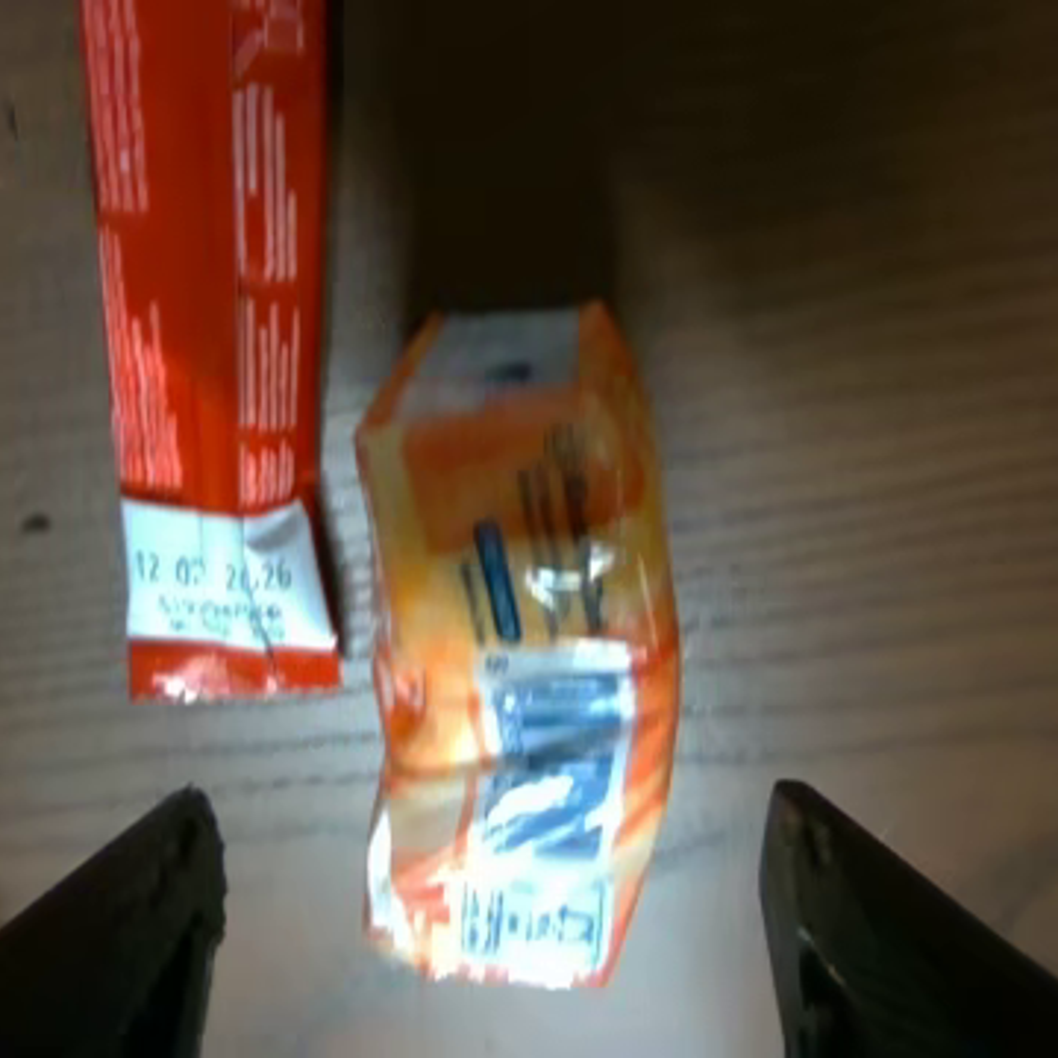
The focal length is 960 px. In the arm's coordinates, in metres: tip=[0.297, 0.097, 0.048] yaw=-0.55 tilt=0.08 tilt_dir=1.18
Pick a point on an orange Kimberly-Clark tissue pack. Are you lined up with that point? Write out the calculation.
Orange Kimberly-Clark tissue pack: pixel (527, 642)
Spot straight below the gripper: (476, 808)
Offset right in the image ≈ 0.005 m
Offset up in the image ≈ 0.021 m
Image right, in the arm's axes = (cos(yaw), sin(yaw)) = (cos(-0.55), sin(-0.55)) = (0.853, -0.523)
Image up, in the arm's axes = (-sin(yaw), cos(yaw)) = (0.523, 0.853)
Move = offset right × image right + offset up × image up = 0.005 × (0.853, -0.523) + 0.021 × (0.523, 0.853) = (0.015, 0.015) m
Goal = tip + move = (0.297, 0.097) + (0.015, 0.015) = (0.312, 0.112) m
Length of the move = √(0.015² + 0.015²) = 0.021 m
Lined up (within 0.02 m)? 0.021 ≥ 0.02, so no
